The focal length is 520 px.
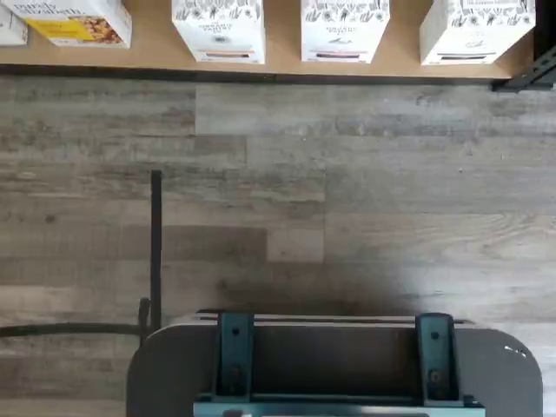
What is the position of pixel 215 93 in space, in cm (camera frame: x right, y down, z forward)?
(-13.1, -23.4, 98.8)

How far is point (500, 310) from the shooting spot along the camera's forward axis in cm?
95.7

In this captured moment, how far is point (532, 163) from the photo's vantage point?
0.965m

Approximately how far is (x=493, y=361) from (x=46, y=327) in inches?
30.57

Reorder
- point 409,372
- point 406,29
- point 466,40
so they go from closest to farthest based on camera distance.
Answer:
point 409,372
point 466,40
point 406,29

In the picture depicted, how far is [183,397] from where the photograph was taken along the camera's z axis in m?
0.651

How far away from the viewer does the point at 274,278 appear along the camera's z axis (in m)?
0.969

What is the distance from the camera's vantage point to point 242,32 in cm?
77.5

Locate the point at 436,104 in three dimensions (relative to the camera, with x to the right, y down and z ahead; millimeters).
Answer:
(280, -209, 973)

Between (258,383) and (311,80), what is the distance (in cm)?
55.7

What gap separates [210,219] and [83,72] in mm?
361

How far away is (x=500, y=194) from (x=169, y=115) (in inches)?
24.80

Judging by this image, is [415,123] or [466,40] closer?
[466,40]

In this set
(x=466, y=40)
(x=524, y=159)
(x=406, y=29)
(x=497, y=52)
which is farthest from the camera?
(x=524, y=159)

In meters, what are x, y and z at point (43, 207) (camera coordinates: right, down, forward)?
(-0.454, -0.020, 0.989)

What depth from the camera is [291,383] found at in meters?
0.644

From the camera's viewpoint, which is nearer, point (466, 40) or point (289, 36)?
point (466, 40)

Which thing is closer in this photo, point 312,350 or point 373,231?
point 312,350

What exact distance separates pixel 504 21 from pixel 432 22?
120 mm

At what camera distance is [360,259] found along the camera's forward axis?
3.166ft

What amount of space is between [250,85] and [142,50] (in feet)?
0.655

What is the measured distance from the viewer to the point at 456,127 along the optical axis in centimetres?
97.1

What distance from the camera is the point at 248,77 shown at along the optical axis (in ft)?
3.159
